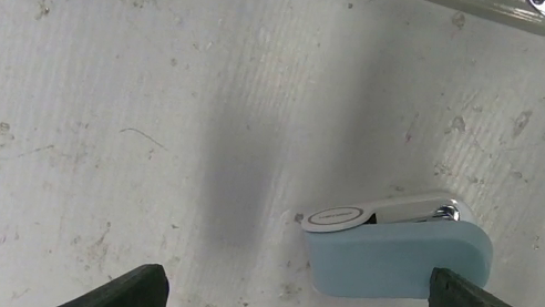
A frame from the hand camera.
Measured sideways from the fingers, the position of the pale blue-green stapler at column 379, row 243 is 26 millimeters to the right.
The approach depth from the fingertips to the pale blue-green stapler at column 379, row 243 is about 11 millimeters.
